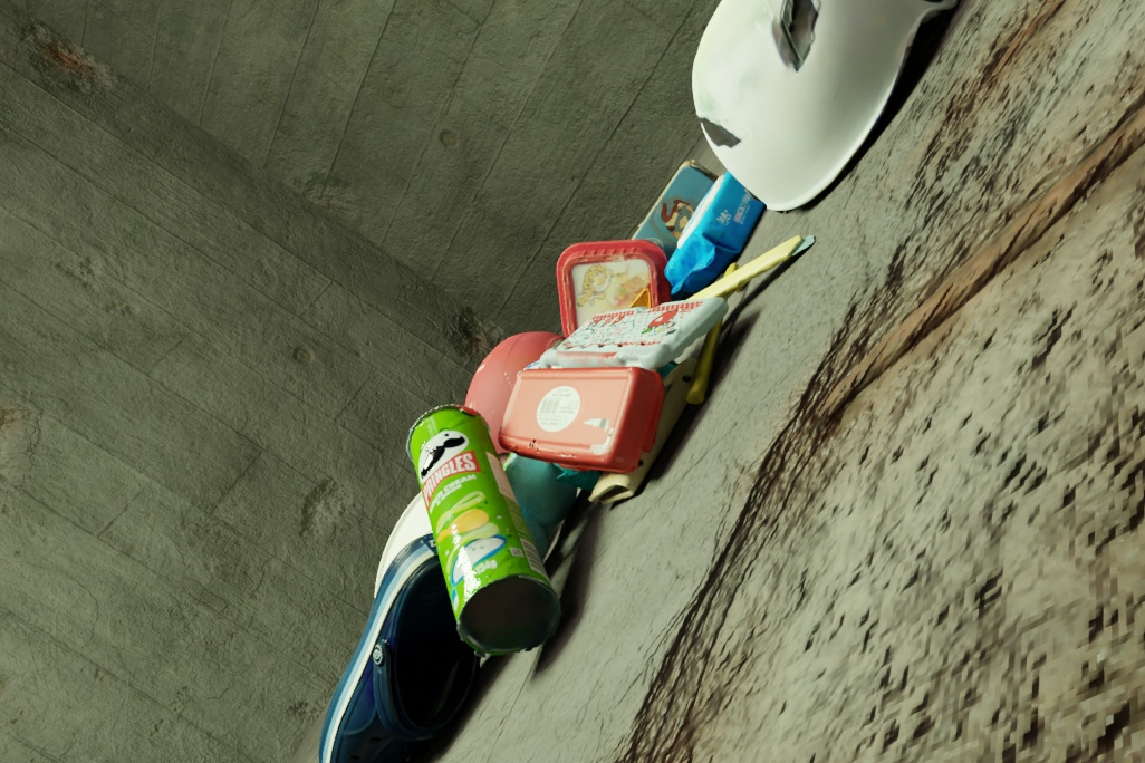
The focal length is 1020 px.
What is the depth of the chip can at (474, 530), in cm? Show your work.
Edges: (449, 405), (519, 651)
Physical size across the view: about 19.2 cm
Apparent size = sqrt((519 - 449)^2 + (651 - 405)^2) = 256 px
Depth = focal length * physical size / apparent size = 1020 * 19.2 / 256 = 76.5 cm
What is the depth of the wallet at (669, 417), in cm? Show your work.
Edges: (696, 360), (602, 503)
Physical size across the view: about 13.0 cm
Apparent size = sqrt((696 - 602)^2 + (503 - 360)^2) = 171 px
Depth = focal length * physical size / apparent size = 1020 * 13.0 / 171 = 77.5 cm
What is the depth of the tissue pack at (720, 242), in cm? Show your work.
Edges: (740, 183), (673, 297)
Physical size across the view: about 13.3 cm
Apparent size = sqrt((740 - 673)^2 + (297 - 183)^2) = 132 px
Depth = focal length * physical size / apparent size = 1020 * 13.3 / 132 = 102.8 cm
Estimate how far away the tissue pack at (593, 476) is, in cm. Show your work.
Edges: (556, 477), (678, 366)
Physical size across the view: about 14.0 cm
Apparent size = sqrt((678 - 556)^2 + (477 - 366)^2) = 165 px
Depth = focal length * physical size / apparent size = 1020 * 14.0 / 165 = 86.5 cm
